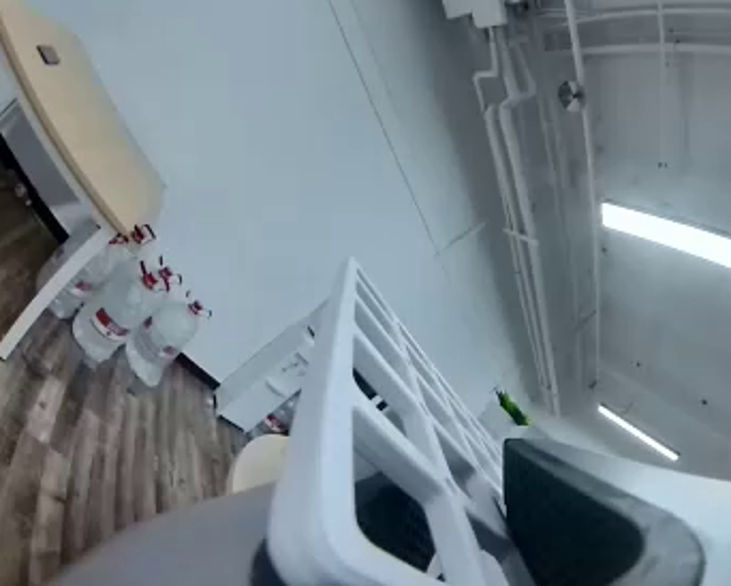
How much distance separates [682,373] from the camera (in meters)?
2.594

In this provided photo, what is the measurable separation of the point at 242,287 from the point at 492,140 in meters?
2.106

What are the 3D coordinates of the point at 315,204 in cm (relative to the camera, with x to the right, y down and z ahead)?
(-36.6, -61.7, 231.0)

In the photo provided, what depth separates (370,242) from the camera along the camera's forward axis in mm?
2596

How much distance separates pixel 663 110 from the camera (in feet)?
4.736

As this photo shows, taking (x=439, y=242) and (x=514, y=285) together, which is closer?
(x=439, y=242)

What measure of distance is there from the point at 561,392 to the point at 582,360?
2.237 feet

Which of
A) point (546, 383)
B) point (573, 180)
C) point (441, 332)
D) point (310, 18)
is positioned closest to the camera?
point (310, 18)

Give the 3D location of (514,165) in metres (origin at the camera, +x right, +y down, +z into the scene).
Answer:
(1.072, -0.982, 2.155)

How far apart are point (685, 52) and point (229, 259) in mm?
3285

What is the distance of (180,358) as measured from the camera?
2.347 meters

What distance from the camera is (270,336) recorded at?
8.467 ft

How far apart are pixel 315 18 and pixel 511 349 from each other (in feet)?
13.495

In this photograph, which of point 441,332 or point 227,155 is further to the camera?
point 441,332

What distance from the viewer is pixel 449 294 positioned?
123.87 inches

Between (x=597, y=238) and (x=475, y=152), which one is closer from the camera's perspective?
(x=597, y=238)

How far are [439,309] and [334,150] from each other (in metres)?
1.779

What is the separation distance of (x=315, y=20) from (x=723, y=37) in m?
2.450

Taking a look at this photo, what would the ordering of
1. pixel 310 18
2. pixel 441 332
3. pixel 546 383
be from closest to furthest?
pixel 310 18 → pixel 441 332 → pixel 546 383

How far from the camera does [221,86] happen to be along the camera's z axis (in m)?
1.780

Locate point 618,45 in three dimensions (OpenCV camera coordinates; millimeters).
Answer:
(1485, -1645, 1332)

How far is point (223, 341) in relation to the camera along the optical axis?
242.8 cm

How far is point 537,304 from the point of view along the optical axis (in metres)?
3.067
